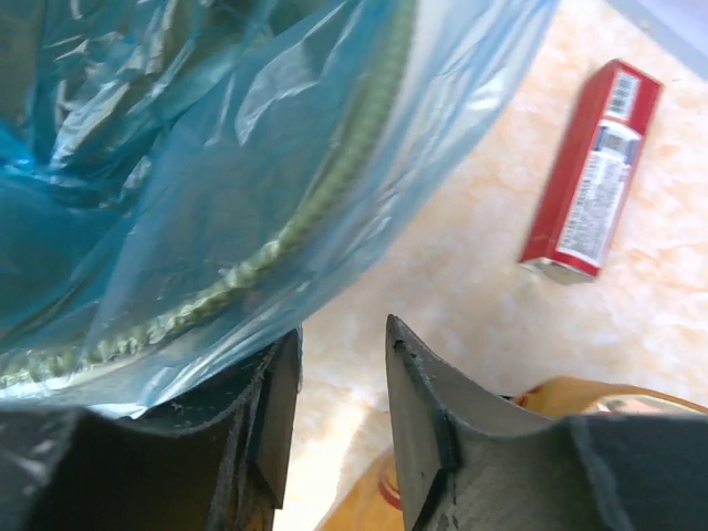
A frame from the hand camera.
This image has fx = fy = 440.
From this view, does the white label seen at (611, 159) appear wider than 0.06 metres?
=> No
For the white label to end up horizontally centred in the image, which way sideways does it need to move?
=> Left
